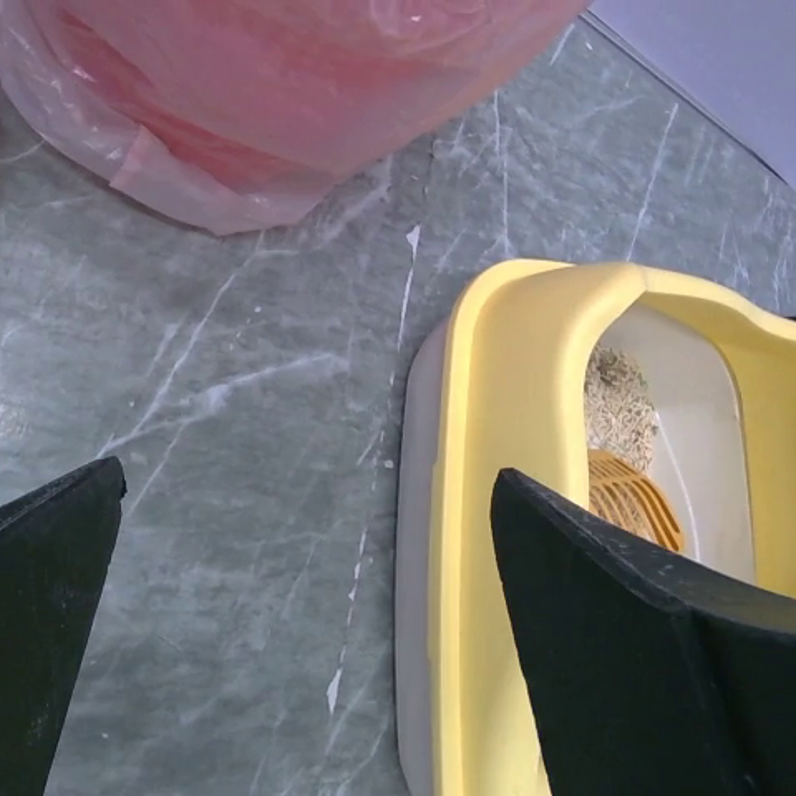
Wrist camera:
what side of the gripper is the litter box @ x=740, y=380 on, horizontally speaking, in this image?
right

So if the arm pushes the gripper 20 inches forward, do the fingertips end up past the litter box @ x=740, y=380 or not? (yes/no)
yes

